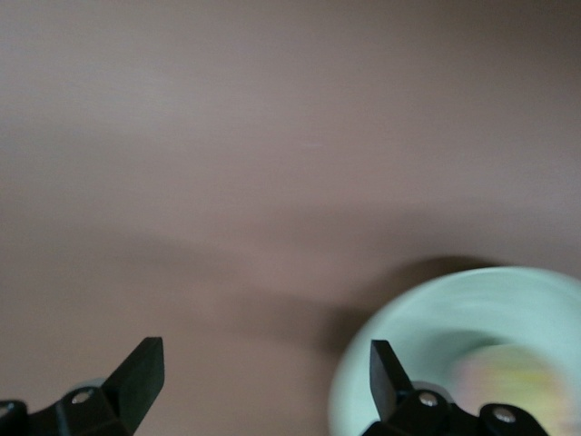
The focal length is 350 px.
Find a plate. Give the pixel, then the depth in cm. (427, 327), 26.9 cm
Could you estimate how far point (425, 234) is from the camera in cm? Estimated at 26.8 cm.
